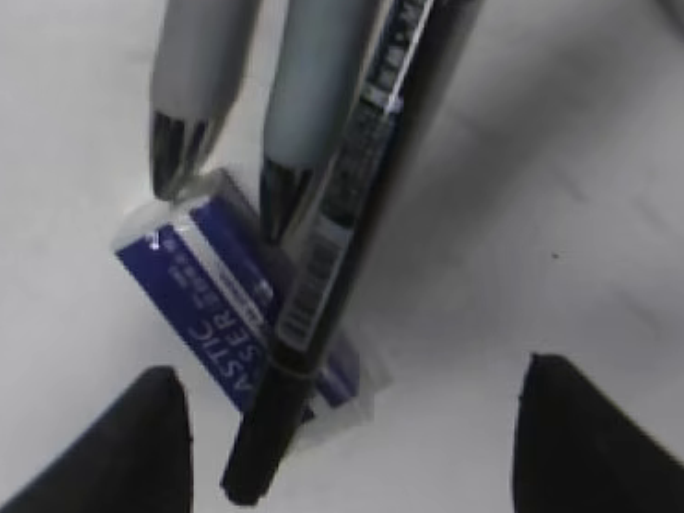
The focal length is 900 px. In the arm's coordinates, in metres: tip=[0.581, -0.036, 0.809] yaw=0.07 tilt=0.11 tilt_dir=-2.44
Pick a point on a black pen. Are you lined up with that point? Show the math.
Black pen: pixel (360, 187)
Spot straight below the gripper: (369, 286)
Error right in the picture ≈ -0.001 m
Error up in the picture ≈ 0.024 m
Picture right, in the arm's axes = (cos(yaw), sin(yaw)) = (cos(0.07), sin(0.07)) = (0.998, 0.070)
Picture up, in the arm's axes = (-sin(yaw), cos(yaw)) = (-0.070, 0.998)
Move = error right · picture right + error up · picture up = -0.001 · (0.998, 0.070) + 0.024 · (-0.070, 0.998) = (-0.003, 0.024) m
Goal = tip + move = (0.581, -0.036) + (-0.003, 0.024) = (0.578, -0.012) m
Length of the move = √((-0.003)² + 0.024²) = 0.024 m
Lined up (within 0.02 m)? 0.024 ≥ 0.02, so no
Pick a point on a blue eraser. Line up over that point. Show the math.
Blue eraser: pixel (242, 309)
Spot straight below the gripper: (369, 286)
Error right in the picture ≈ -0.020 m
Error up in the picture ≈ 0.001 m
Picture right, in the arm's axes = (cos(yaw), sin(yaw)) = (cos(0.07), sin(0.07)) = (0.998, 0.070)
Picture up, in the arm's axes = (-sin(yaw), cos(yaw)) = (-0.070, 0.998)
Move = error right · picture right + error up · picture up = -0.020 · (0.998, 0.070) + 0.001 · (-0.070, 0.998) = (-0.020, 0.000) m
Goal = tip + move = (0.581, -0.036) + (-0.020, 0.000) = (0.561, -0.036) m
Length of the move = √((-0.020)² + 0.000²) = 0.02000 m
Lined up to begin with (within 0.02 m)? 0.02000 ≥ 0.02, so no
